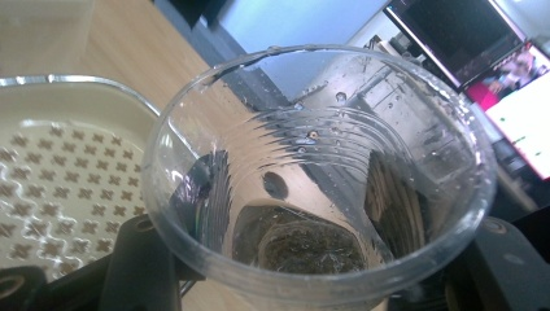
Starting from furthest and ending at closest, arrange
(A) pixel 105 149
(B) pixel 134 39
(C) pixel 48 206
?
(B) pixel 134 39 → (A) pixel 105 149 → (C) pixel 48 206

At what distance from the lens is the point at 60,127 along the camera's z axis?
17.6cm

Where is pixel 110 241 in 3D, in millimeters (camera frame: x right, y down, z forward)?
(-92, 49, 157)

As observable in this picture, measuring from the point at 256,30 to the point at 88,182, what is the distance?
1861mm

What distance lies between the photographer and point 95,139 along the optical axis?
18.6 cm

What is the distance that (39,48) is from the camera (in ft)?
0.65

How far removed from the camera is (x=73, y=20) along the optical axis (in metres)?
0.20

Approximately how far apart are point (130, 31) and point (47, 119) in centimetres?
31.2

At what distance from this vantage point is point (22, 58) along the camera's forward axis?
196 mm

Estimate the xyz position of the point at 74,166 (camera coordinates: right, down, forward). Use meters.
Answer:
(-0.120, 0.007, 0.168)

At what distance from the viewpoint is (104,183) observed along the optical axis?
17.3 cm

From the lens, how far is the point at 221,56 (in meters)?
1.84

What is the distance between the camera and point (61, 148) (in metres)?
0.17

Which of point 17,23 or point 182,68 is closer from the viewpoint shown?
point 17,23

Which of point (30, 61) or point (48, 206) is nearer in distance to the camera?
point (48, 206)

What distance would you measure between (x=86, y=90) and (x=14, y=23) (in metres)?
0.06

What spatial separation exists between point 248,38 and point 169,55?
1555 mm
